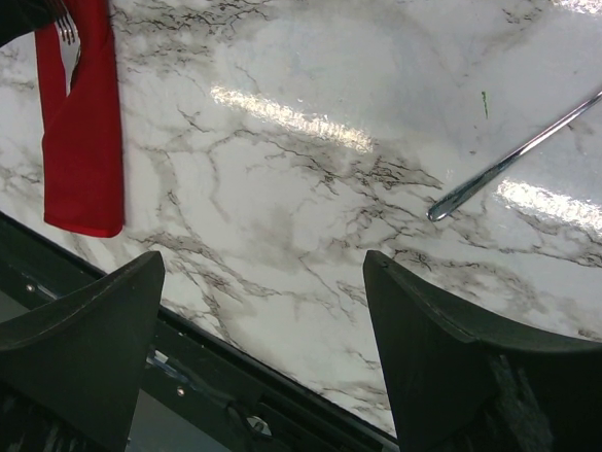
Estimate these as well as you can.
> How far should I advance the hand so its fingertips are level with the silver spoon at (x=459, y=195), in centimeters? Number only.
6.6
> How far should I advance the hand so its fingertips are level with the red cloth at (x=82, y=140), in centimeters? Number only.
16.9
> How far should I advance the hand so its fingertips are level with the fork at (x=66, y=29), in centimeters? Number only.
21.2
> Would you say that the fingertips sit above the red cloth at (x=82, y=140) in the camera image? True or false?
false
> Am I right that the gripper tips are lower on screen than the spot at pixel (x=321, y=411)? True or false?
false
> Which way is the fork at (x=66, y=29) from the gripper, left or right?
left
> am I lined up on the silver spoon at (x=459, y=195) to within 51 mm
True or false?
false
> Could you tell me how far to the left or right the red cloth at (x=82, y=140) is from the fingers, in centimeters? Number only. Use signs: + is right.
-15.0
